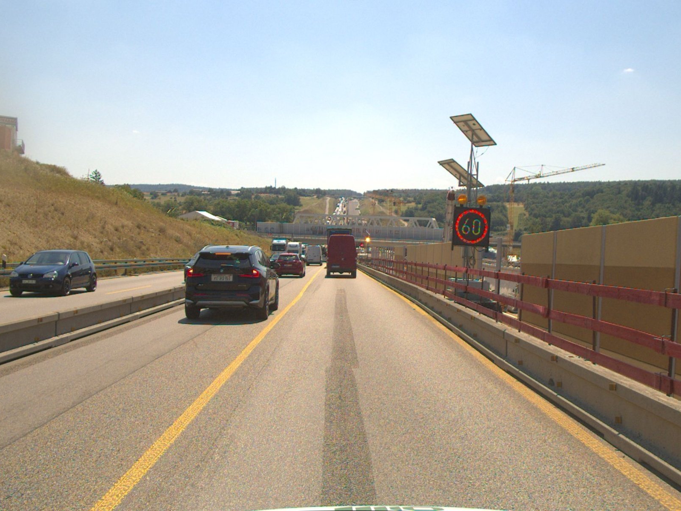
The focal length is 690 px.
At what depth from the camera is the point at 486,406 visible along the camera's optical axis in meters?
6.91

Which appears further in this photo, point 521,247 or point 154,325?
point 521,247

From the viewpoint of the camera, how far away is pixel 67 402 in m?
6.84

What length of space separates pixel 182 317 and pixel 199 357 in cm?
612

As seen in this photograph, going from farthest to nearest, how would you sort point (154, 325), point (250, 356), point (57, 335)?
point (154, 325), point (57, 335), point (250, 356)

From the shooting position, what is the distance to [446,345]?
37.7 ft

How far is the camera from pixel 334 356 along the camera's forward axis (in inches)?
403

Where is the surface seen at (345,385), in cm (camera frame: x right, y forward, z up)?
(6, 794, -143)

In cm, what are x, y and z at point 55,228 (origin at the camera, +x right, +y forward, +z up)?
(-2003, 4861, 179)

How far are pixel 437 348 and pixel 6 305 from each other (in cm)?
1305

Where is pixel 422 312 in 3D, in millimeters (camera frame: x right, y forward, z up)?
(2158, 17948, -1420)

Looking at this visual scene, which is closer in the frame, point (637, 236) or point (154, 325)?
point (154, 325)

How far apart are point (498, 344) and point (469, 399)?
124 inches

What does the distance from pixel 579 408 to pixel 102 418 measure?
4448 millimetres

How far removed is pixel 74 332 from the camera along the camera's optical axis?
11.7 m

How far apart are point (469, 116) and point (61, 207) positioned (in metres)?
41.6

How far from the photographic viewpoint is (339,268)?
1709 inches

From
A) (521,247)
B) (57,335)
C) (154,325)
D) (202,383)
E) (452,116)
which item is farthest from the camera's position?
(521,247)

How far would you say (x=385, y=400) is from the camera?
713 cm

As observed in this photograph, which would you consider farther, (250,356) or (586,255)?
(586,255)

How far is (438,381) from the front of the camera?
830 cm

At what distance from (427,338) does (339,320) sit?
11.3 ft

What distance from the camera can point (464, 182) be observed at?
27.4 metres
